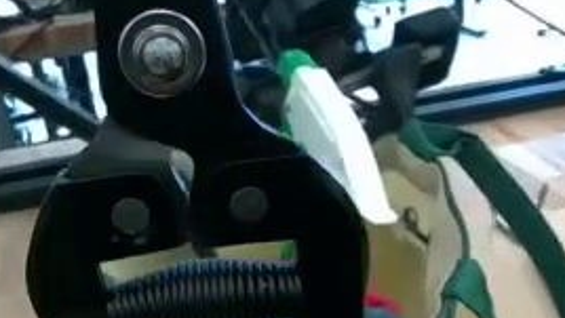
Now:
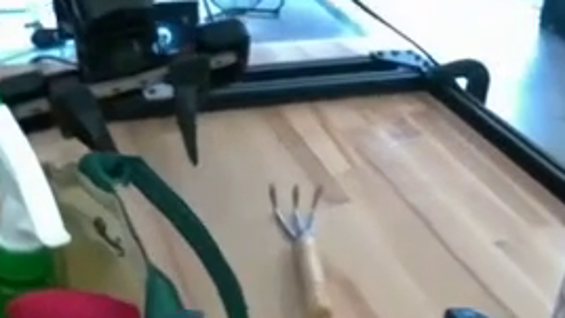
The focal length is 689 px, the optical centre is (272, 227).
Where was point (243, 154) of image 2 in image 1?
hidden
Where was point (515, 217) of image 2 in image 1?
out of view
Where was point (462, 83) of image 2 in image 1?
out of view
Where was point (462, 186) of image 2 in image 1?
out of view
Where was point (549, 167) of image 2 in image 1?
out of view
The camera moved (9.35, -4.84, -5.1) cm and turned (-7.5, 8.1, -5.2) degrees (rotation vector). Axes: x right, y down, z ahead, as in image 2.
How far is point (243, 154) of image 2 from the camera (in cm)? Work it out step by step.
In image 1: hidden, so can't triangulate
Depth ≈ 65.8 cm
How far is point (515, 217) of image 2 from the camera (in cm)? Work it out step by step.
In image 1: out of view, so can't triangulate
Depth ≈ 58.7 cm
